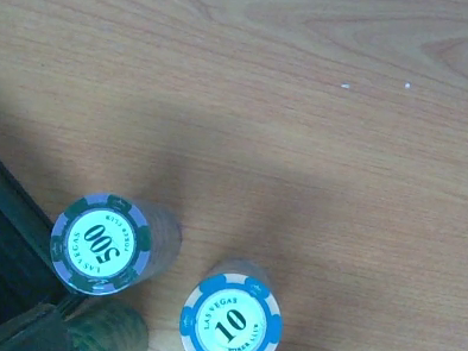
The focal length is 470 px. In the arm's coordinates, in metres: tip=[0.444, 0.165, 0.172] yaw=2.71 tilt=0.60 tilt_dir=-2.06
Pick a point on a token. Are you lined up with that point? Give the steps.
Token: at (229, 327)
Where the gripper would land if lowered straight down: (279, 272)
Error right in the image: about -0.020 m
Error up in the image: about -0.017 m
Image right, in the arm's axes = (cos(yaw), sin(yaw)) = (cos(2.71), sin(2.71)) = (-0.908, 0.418)
Image up, in the arm's axes = (-sin(yaw), cos(yaw)) = (-0.418, -0.908)
Move = error right * image right + error up * image up = -0.020 * (-0.908, 0.418) + (-0.017) * (-0.418, -0.908) = (0.025, 0.007) m
New position = tip + move = (0.444, 0.165) + (0.025, 0.007) = (0.469, 0.172) m
Distance to move = sqrt(0.025^2 + 0.007^2) = 0.026 m
Lined up (within 0.02 m)? 0.026 >= 0.02, so no
